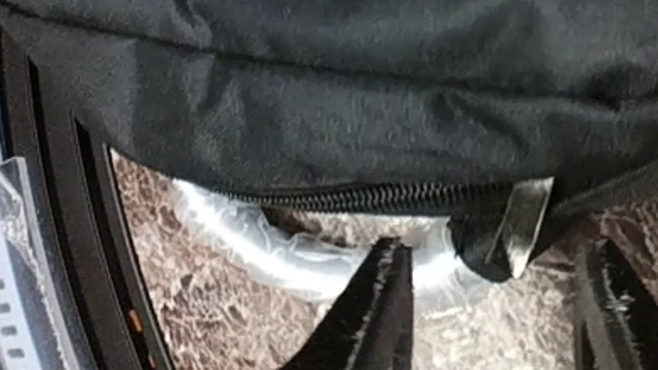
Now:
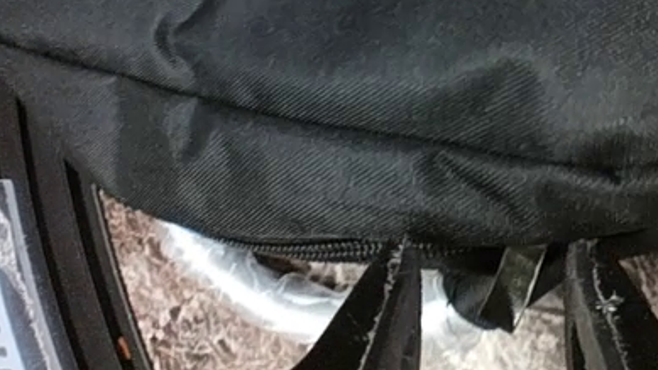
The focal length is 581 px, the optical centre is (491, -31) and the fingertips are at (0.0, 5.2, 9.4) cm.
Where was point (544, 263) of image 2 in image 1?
[549, 206]
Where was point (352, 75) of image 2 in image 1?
[366, 20]
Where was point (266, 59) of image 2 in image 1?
[282, 12]
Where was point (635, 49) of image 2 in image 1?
out of view
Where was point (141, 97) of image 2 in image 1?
[160, 56]
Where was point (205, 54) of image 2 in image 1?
[223, 12]
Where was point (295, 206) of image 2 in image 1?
[308, 152]
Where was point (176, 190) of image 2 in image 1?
[192, 144]
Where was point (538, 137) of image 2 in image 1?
[542, 70]
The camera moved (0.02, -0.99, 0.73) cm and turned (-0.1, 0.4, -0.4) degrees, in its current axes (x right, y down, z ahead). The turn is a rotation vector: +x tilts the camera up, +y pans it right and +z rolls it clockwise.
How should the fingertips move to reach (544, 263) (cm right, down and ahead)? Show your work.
In image 1: (549, 206)
Lens distortion: too large to triangulate
Depth ≈ 10.7 cm
Right of the camera ≈ 1.1 cm
Down from the camera ≈ 6.0 cm
Offset = (right, down, depth) - fingertips = (1.1, 6.0, 10.7) - (0.0, 5.2, 9.4) = (1.1, 0.8, 1.3) cm
Between the fingers? maybe
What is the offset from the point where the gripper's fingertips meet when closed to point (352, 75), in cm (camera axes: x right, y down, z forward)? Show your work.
In image 1: (366, 20)
Lens distortion: small
Without the rotation = (366, 20) rotated by (0.1, -0.4, 0.4) degrees = (361, 18)
Parallax in y = 18 - 75 = -57 px
Pixels from centre = 18 - (-31) = 49 px
Depth = (focal length · move down - pixels from centre · move ahead) / parallax = (581 · (-0.99) - 49 · 0.73) / (-57) = (-575.19 - 35.77) / (-57) = -610.96 / (-57) = 10.7 cm
Right of the camera = (x - centre x) · depth / focal length = (352 - 491) · 10.7 / 581 = -2.6 cm
Down from the camera = (y - centre y) · depth / focal length = (75 - (-31)) · 10.7 / 581 = 2.0 cm
Offset = (right, down, depth) - fingertips = (-2.6, 2.0, 10.7) - (0.0, 5.2, 9.4) = (-2.6, -3.2, 1.3) cm
Between the fingers? no
